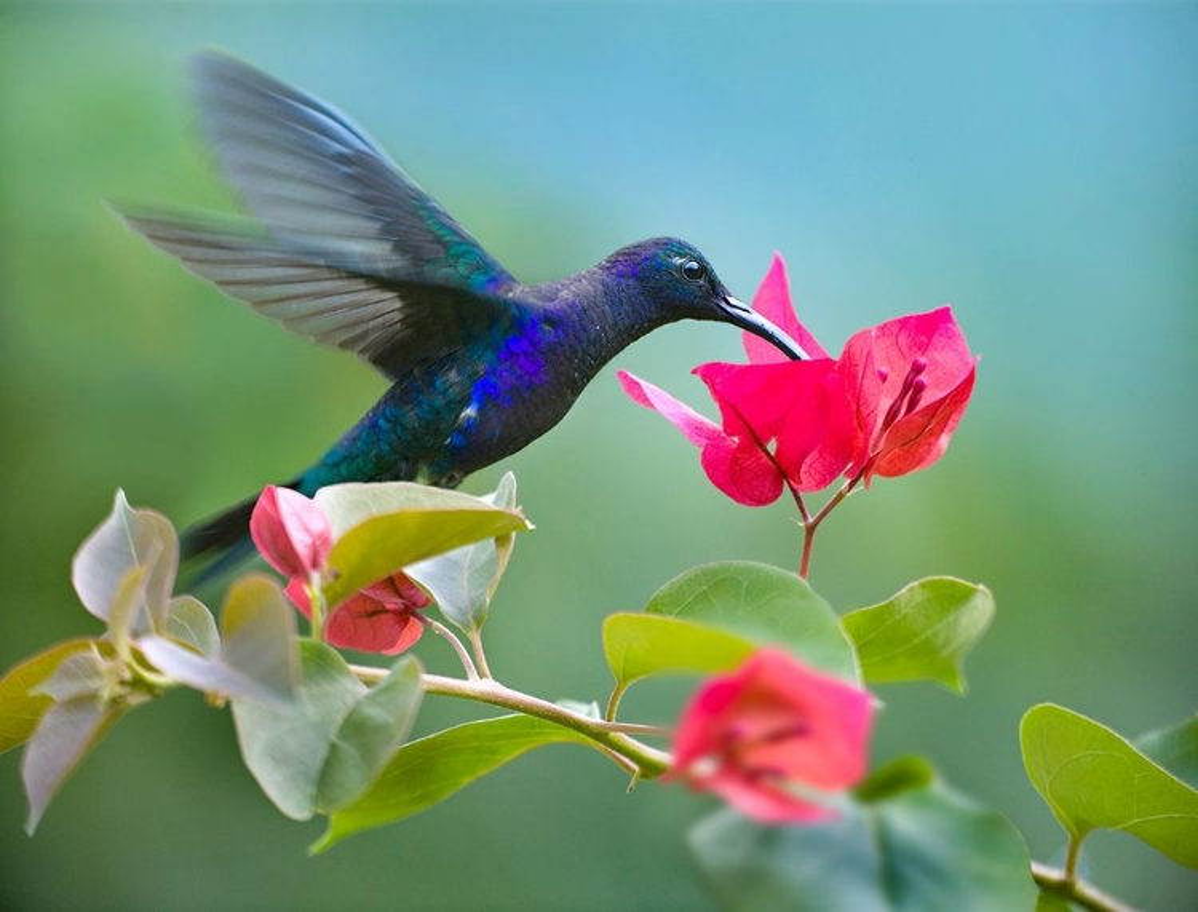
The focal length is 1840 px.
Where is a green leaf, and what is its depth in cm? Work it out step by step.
Position in the image: (443, 770)
Edge pixels: (312, 847), (551, 722)
Span in the image = √((551 − 312)² + (847 − 722)²) = 270 px
Actual span ≈ 4.8 cm
Depth = focal length × actual span ÷ span in the image = 1840 × 4.8 ÷ 270 = 32.7 cm
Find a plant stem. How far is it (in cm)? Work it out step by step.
Position in the image: (542, 709)
Edge pixels: (353, 665), (670, 757)
Span in the image = √((670 − 353)² + (757 − 665)²) = 330 px
Actual span ≈ 5.7 cm
Depth = focal length × actual span ÷ span in the image = 1840 × 5.7 ÷ 330 = 31.8 cm
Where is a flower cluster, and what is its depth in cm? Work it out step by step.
Position in the image: (825, 403)
Edge pixels: (639, 403), (971, 377)
Span in the image = √((971 − 639)² + (403 − 377)²) = 333 px
Actual span ≈ 6.4 cm
Depth = focal length × actual span ÷ span in the image = 1840 × 6.4 ÷ 333 = 35.4 cm
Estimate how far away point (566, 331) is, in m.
0.475
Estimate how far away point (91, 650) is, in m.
0.298
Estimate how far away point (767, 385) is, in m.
0.343
